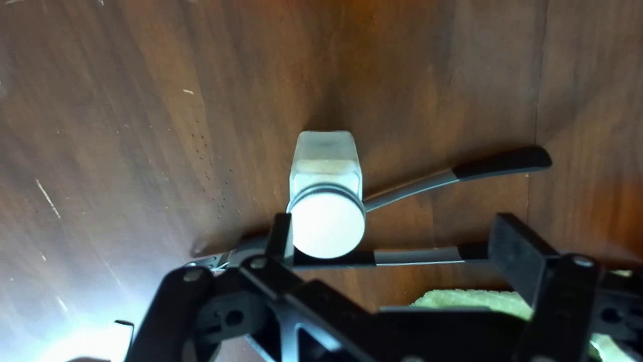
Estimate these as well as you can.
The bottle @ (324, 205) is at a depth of eight inches.
